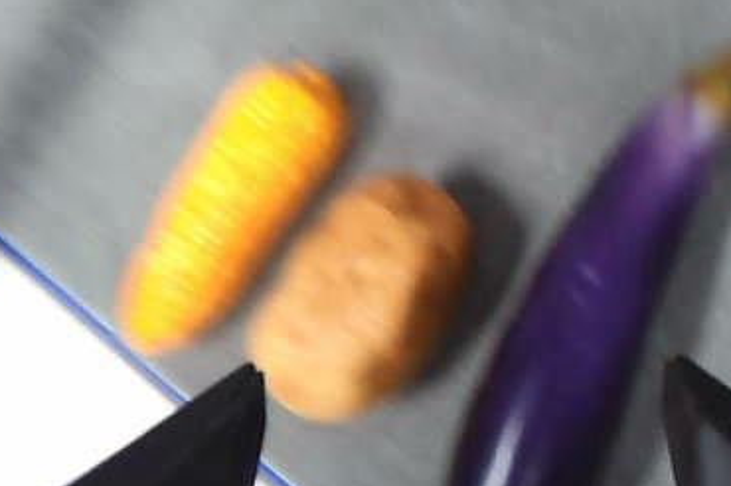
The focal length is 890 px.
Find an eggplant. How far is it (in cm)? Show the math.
Position in the image: (585, 321)
Edges: (529, 287), (644, 334)
Size in pixels = √((644 - 529)² + (334 - 287)²) = 124 px
True size ≈ 3.9 cm
Distance from the camera = focal length × true size / size in pixels = 890 × 3.9 / 124 = 28.0 cm
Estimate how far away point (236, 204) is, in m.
0.36
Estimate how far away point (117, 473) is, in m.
0.09
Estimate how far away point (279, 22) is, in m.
0.42
